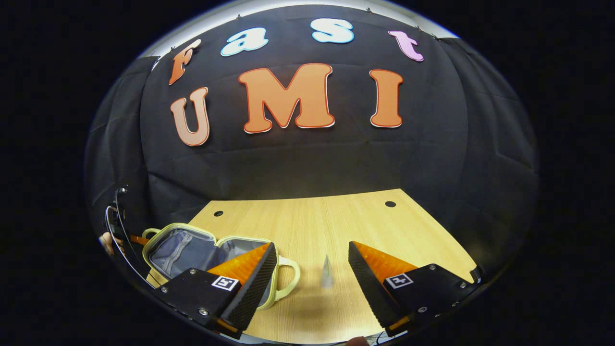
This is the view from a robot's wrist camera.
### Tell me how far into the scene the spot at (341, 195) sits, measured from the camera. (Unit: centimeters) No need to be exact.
78 cm

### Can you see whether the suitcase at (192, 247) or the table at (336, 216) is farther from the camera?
the table

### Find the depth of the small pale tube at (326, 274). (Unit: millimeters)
356 mm

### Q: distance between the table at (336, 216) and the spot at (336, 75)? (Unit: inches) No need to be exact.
26 in

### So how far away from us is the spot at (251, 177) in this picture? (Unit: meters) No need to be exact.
0.73 m

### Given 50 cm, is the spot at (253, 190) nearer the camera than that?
no

